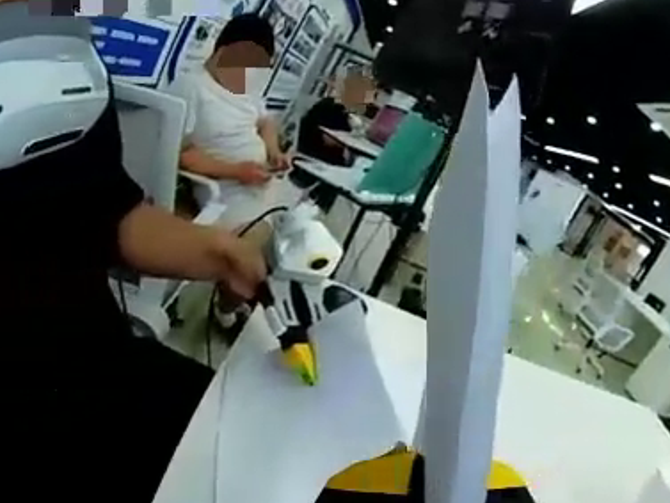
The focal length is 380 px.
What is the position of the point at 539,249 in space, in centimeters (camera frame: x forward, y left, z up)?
(234.7, -142.1, 3.0)

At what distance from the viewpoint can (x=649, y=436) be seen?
2.086 feet

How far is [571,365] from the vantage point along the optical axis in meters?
2.79

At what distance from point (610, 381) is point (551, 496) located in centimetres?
343.3

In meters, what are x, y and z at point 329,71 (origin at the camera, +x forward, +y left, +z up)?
(4.771, 0.185, 2.465)

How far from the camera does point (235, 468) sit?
32.7cm

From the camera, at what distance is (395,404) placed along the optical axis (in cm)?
50.9

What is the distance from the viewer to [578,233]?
4.59 metres

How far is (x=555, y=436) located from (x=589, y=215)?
5.15 metres

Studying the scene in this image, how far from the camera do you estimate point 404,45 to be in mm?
1022

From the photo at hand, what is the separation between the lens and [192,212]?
4.525 feet

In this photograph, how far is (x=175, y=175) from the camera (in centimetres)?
71.6

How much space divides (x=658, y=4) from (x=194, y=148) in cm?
294.8

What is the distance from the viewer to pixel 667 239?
3913mm

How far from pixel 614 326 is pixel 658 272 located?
2855mm

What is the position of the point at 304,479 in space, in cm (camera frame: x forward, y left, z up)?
(34.4, 4.4, -23.6)

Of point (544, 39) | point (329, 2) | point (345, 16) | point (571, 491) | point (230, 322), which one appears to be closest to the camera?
point (571, 491)

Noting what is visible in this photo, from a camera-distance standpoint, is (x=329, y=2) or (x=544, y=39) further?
(x=329, y=2)

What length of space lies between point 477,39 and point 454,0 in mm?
192

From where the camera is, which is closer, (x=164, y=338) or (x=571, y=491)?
(x=571, y=491)

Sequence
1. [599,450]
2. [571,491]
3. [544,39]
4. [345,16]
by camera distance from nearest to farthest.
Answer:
[571,491]
[599,450]
[544,39]
[345,16]

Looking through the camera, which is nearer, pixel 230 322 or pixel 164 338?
pixel 164 338

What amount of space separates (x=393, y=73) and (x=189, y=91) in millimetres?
710
